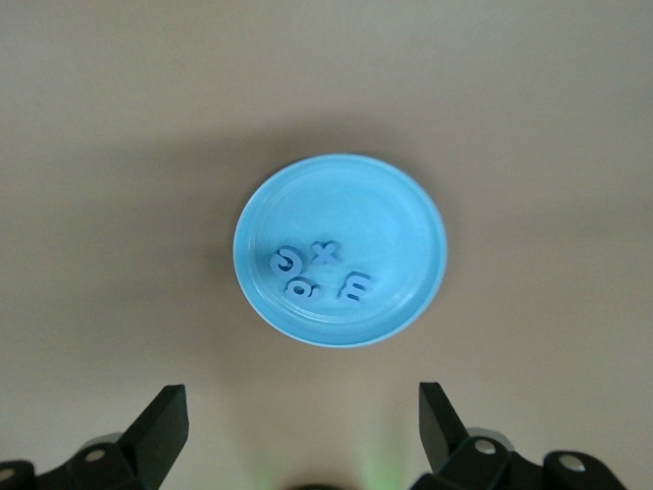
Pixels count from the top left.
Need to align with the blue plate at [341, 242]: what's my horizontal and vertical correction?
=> 2.5 centimetres to the right, 3.8 centimetres up
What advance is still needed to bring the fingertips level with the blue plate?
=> About 22.1 centimetres
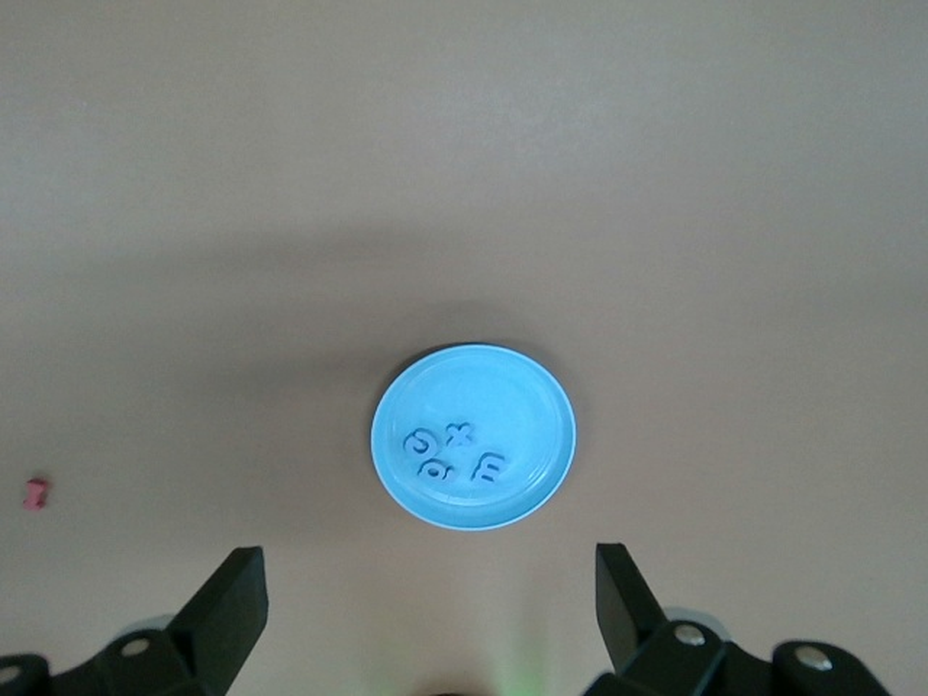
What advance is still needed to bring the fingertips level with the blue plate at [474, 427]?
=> About 38.7 centimetres
